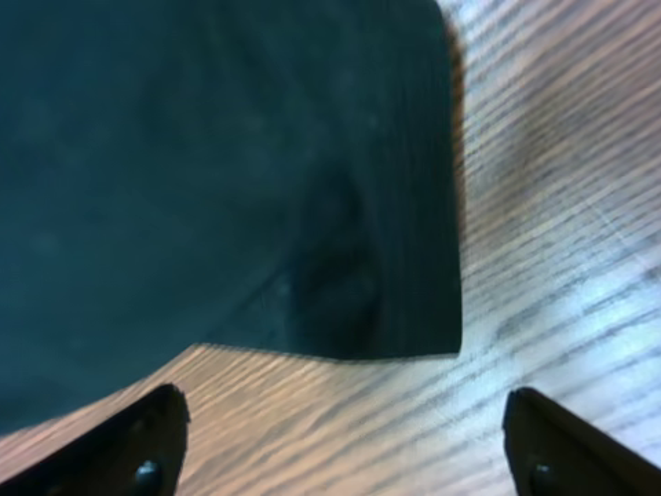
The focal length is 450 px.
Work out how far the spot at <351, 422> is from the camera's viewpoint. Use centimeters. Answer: 17.2 cm
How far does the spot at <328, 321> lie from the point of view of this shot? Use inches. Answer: 6.2 in
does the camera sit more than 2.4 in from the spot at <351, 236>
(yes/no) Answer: yes
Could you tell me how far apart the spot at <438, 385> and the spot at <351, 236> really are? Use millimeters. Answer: 61 mm
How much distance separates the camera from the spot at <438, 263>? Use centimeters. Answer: 13.8 cm
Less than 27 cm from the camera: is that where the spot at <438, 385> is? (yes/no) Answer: yes
